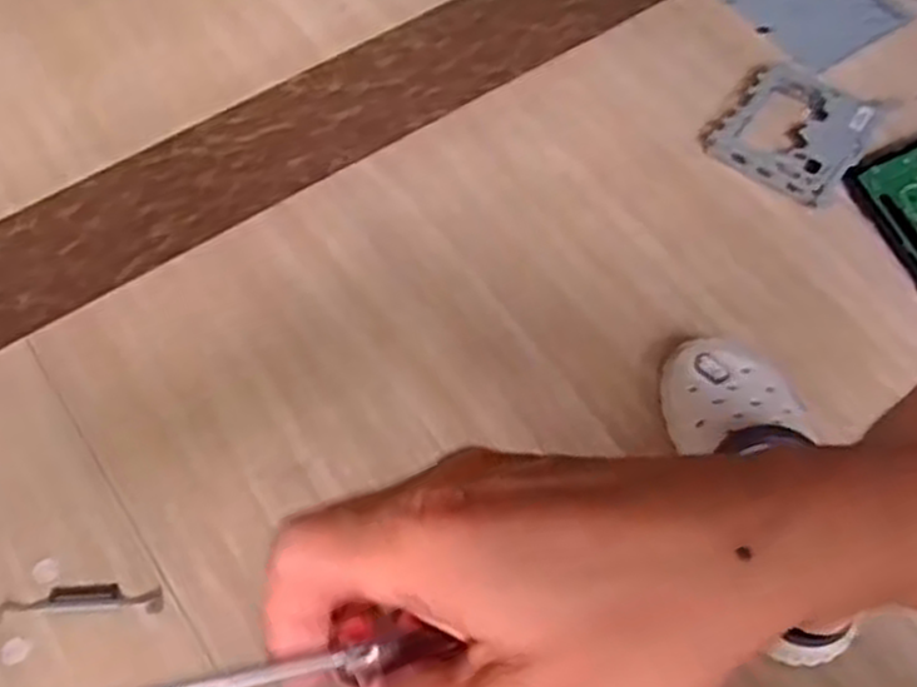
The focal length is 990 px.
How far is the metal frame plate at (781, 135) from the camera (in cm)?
104.8
